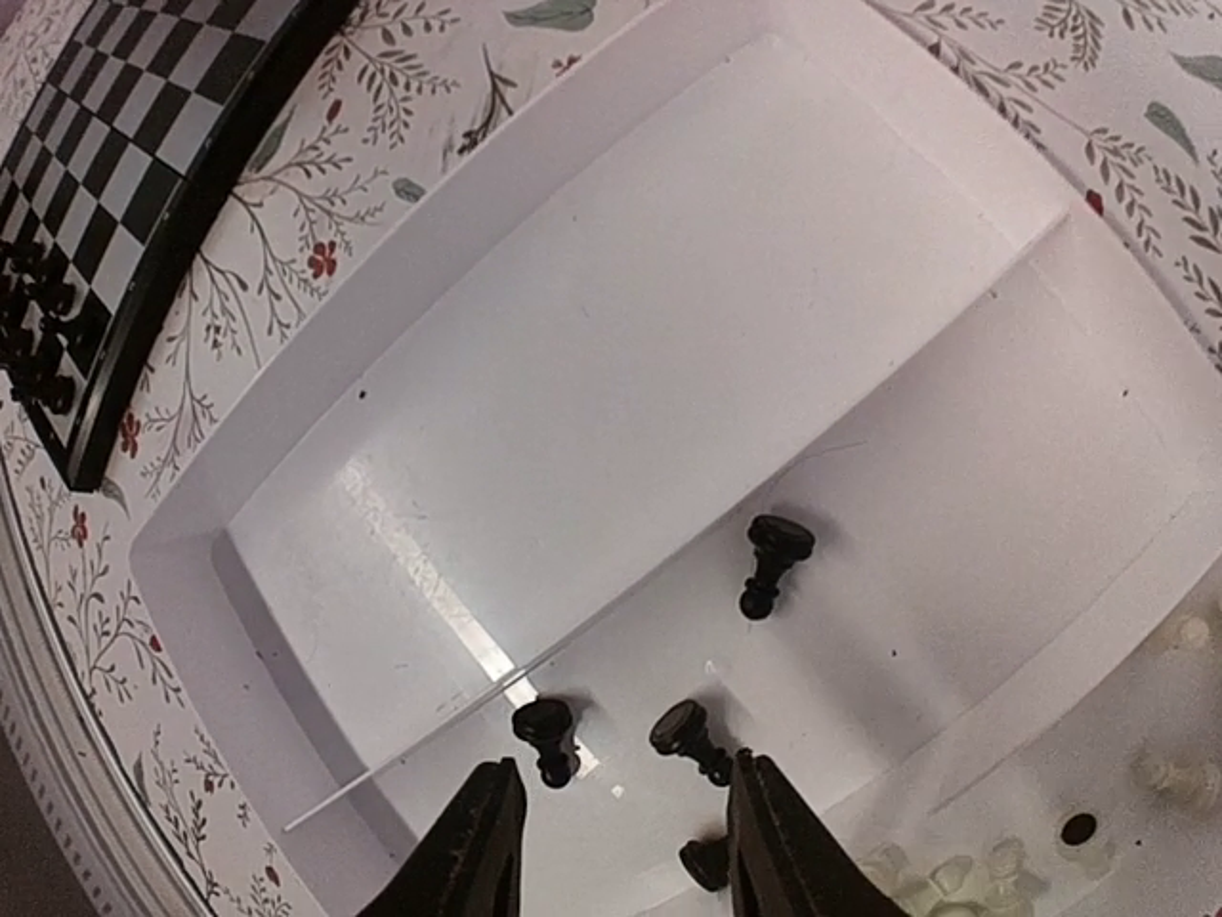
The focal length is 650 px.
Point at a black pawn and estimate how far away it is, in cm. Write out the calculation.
Pixel: (783, 543)
Opposite edges: (772, 611), (784, 518)
Apparent span = √((784 − 772)² + (611 − 518)²) = 94 px
Physical span ≈ 2.2 cm
Depth = focal length × physical span / apparent span = 650 × 2.2 / 94 = 15.2 cm
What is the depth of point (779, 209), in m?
0.16
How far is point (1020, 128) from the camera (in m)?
0.14
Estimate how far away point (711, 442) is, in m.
0.16
